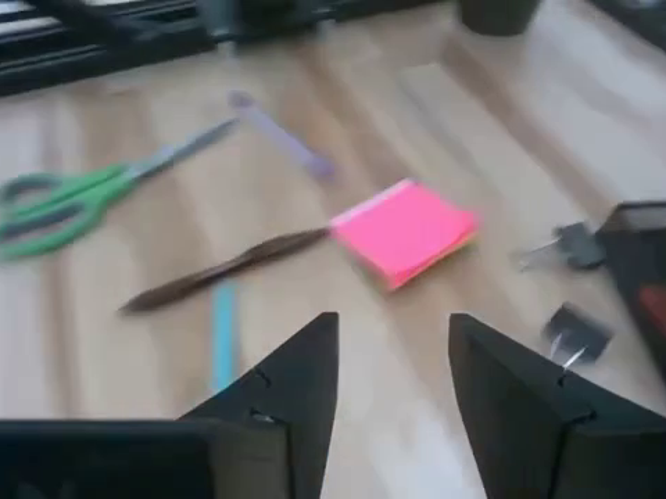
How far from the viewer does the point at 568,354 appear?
0.866 feet

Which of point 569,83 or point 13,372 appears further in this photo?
point 569,83

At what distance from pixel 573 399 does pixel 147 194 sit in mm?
340

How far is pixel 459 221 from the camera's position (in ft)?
0.981

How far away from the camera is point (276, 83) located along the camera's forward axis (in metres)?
0.427

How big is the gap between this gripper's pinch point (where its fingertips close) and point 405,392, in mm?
161

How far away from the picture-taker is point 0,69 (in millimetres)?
422

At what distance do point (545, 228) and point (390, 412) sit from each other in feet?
0.585

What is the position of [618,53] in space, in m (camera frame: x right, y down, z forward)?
(0.296, -0.204, 0.453)

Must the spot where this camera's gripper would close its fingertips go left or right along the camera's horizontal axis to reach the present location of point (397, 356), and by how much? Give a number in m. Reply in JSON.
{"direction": "right", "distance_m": 0.023}

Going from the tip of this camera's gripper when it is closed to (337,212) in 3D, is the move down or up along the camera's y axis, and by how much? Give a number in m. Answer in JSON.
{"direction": "up", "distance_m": 0.046}

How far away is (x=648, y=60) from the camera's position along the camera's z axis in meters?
0.445

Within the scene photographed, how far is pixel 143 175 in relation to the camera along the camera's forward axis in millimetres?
355

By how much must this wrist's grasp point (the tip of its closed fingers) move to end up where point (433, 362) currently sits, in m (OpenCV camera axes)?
(0.044, 0.048, 0.156)

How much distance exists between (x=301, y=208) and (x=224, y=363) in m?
0.128

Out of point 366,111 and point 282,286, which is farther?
point 366,111

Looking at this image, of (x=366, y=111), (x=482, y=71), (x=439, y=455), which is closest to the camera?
(x=439, y=455)

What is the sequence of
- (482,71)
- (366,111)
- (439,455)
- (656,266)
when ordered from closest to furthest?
(439,455)
(656,266)
(366,111)
(482,71)

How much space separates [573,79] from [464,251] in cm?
24.9

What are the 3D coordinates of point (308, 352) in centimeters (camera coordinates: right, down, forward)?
(-0.4, 1.9, 8.1)

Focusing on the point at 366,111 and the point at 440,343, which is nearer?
the point at 440,343

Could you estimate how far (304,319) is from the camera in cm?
28.3

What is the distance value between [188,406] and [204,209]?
145 mm

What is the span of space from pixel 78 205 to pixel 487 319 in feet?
0.971

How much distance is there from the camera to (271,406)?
0.062 metres

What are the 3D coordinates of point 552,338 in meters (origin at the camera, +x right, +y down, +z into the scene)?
(0.136, 0.055, 0.270)

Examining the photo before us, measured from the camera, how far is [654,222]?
0.292 metres
